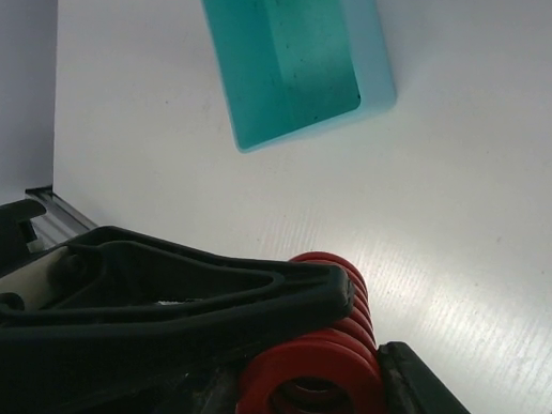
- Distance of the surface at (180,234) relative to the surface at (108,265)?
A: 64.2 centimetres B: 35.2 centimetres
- B
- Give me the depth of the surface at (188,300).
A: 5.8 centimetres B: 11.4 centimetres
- B
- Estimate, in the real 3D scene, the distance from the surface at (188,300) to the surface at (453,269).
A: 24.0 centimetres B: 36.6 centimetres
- A
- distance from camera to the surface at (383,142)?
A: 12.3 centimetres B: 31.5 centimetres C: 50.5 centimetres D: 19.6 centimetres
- B
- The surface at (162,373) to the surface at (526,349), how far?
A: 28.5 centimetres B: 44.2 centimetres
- A
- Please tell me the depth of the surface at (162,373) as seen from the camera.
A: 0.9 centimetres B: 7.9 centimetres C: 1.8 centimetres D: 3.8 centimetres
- B
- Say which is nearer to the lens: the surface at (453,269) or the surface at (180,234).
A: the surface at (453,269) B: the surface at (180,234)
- A
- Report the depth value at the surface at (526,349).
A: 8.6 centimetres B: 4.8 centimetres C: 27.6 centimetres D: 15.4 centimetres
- C
